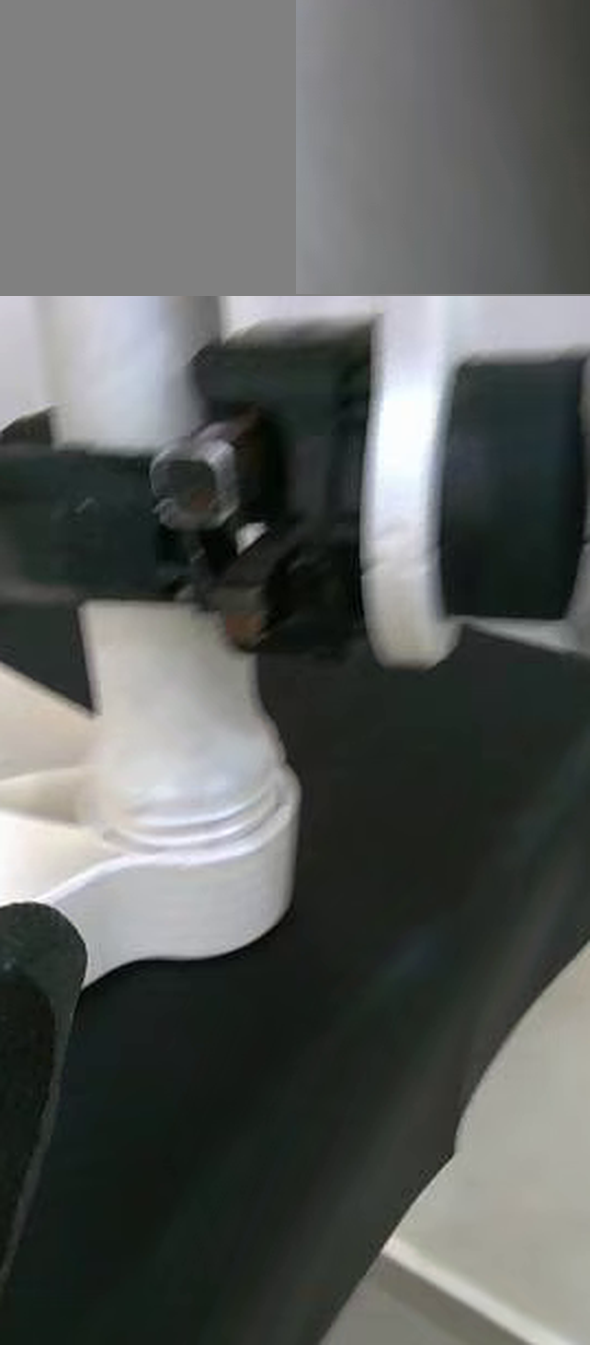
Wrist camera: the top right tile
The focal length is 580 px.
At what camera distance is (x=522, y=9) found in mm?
61

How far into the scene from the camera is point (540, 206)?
7.3 centimetres

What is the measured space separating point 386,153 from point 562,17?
0.086 ft

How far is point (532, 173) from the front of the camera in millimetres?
71

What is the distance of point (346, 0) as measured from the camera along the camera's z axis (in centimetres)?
6.3

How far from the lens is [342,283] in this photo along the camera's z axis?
0.270 ft

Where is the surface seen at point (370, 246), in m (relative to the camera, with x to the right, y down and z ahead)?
(-0.010, 0.013, 0.078)

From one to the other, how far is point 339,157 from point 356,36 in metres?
0.016

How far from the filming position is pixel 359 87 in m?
0.068

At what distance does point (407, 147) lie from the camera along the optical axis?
70mm

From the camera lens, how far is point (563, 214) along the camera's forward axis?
74 mm

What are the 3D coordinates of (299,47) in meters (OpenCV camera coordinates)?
(-0.017, -0.012, 0.067)

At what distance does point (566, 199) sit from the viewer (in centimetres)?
7.2

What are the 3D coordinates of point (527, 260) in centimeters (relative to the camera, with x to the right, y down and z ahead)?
(1.0, 1.4, 7.7)
